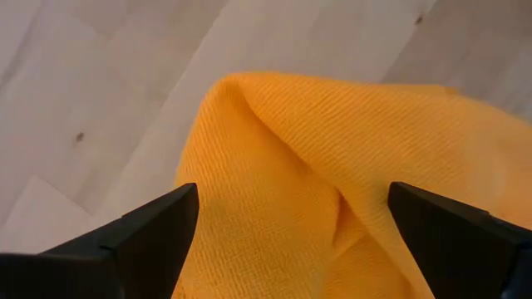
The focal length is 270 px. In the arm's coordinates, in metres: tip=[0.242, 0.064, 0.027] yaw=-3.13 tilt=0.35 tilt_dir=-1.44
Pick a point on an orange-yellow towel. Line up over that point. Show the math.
Orange-yellow towel: at (303, 142)
Spot straight below the gripper: (291, 193)
Offset right in the image ≈ 0.005 m
Offset up in the image ≈ 0.024 m
Image right, in the arm's axes = (cos(yaw), sin(yaw)) = (cos(-3.13), sin(-3.13)) = (-1.000, -0.012)
Image up, in the arm's axes = (-sin(yaw), cos(yaw)) = (0.012, -1.000)
Move = offset right * image right + offset up * image up = 0.005 * (-1.000, -0.012) + 0.024 * (0.012, -1.000) = (-0.005, -0.024) m
Target = tip + move = (0.242, 0.064) + (-0.005, -0.024) = (0.237, 0.040) m
Length of the move = sqrt((-0.005)^2 + (-0.024)^2) = 0.025 m
Lined up before moving (within 0.02 m)? 0.025 >= 0.02, so no
